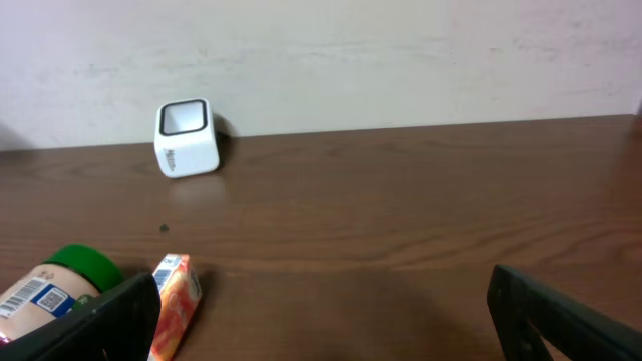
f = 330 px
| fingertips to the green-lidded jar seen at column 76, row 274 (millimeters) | 253 |
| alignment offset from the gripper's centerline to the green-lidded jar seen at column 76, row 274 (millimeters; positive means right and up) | -192, -103 |
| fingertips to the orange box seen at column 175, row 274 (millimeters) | 201 |
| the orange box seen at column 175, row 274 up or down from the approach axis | down |
